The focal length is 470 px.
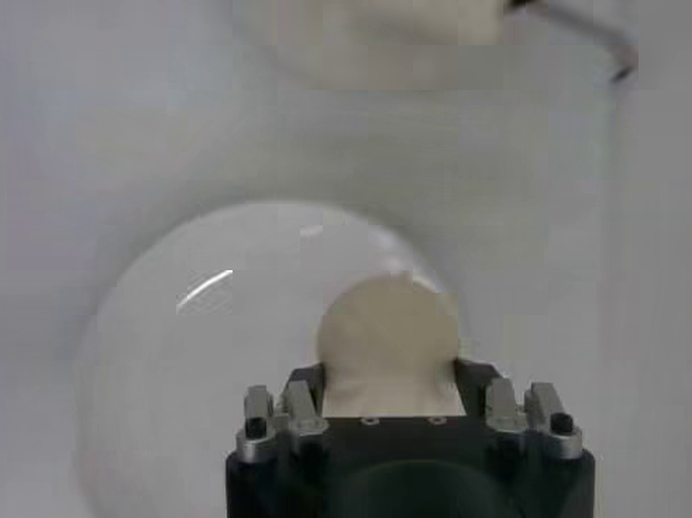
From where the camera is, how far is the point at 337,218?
40.3cm

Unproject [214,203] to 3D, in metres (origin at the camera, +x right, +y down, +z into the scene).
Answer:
(-0.107, -0.046, 0.392)

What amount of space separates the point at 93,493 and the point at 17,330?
13.2 cm

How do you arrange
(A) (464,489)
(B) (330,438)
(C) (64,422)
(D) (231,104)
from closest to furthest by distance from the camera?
(A) (464,489) < (B) (330,438) < (C) (64,422) < (D) (231,104)

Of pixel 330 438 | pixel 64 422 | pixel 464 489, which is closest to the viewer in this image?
pixel 464 489

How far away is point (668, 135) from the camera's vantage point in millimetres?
443

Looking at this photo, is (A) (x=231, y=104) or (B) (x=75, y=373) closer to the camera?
(B) (x=75, y=373)

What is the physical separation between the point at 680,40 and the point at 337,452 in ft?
1.753

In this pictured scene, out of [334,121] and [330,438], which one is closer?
[330,438]

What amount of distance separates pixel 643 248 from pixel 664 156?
0.304ft

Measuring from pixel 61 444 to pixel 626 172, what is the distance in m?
0.578

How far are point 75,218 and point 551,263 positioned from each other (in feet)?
1.426

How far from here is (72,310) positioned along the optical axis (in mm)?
360

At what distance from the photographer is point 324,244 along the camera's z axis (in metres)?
0.403

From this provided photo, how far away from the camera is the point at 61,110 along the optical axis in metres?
0.367

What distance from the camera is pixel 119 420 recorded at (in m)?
0.360

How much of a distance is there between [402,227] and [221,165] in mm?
167

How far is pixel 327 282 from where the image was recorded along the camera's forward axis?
0.405m

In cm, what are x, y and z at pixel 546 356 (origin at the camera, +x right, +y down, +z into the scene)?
(20.6, 10.1, 46.7)

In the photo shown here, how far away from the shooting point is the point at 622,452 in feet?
1.457

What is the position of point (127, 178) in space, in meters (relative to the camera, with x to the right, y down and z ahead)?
(-0.171, -0.063, 0.376)

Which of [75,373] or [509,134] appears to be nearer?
[75,373]

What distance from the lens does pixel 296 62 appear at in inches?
16.37
